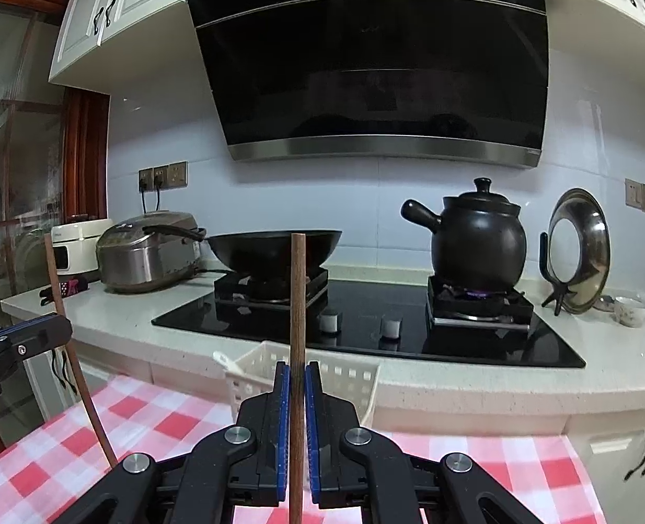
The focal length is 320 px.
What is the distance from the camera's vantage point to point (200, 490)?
0.053 meters

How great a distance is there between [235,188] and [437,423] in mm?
927

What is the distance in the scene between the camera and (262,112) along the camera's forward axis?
0.822 meters

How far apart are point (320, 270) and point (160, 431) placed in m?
0.516

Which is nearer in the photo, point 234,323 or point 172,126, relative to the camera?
point 234,323

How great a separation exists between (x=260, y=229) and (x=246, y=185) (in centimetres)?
15.8

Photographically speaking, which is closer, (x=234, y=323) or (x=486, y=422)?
(x=486, y=422)

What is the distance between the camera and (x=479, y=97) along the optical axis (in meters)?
0.663

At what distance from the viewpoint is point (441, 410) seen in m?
0.369

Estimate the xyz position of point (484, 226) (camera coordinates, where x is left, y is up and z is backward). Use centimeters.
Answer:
(-30.1, 7.2, -54.6)

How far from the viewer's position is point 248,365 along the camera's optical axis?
0.346 meters

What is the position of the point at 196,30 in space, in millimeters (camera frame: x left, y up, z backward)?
(322, 649, -667)

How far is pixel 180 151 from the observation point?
3.535 feet

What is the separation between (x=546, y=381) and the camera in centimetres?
35.3

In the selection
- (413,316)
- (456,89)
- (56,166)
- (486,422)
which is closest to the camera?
(486,422)

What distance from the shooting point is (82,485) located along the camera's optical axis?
0.241 m

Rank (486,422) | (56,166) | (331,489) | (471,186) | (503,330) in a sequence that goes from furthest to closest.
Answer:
(56,166)
(471,186)
(503,330)
(486,422)
(331,489)

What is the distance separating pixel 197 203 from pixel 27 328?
1038mm

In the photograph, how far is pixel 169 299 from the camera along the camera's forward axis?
0.738 metres

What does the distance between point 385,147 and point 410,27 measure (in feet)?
1.116

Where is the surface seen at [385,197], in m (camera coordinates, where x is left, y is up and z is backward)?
(-0.187, 0.191, -0.935)

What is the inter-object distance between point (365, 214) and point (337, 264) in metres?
0.178

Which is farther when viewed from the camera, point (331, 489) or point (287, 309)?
point (287, 309)
